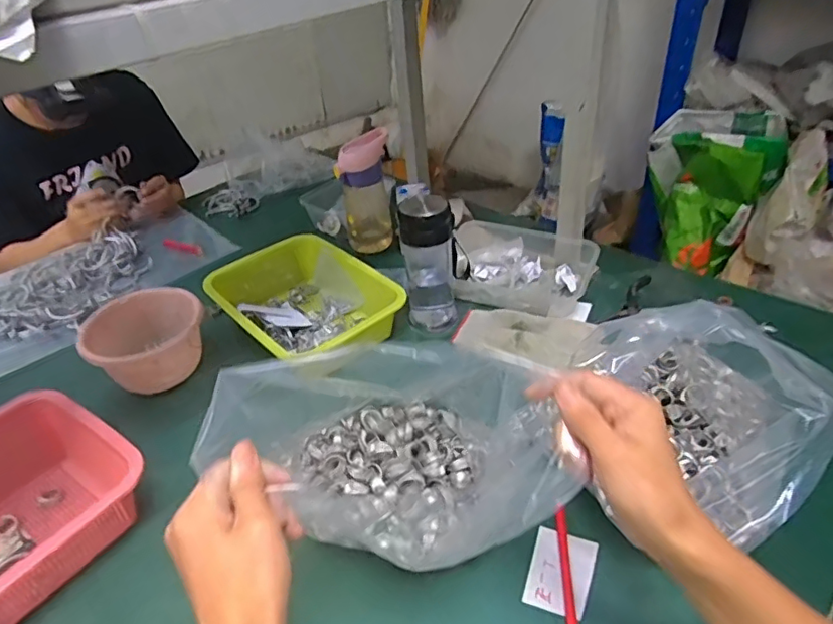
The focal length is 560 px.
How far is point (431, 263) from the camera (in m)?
0.732
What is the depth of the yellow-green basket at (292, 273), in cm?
80.1
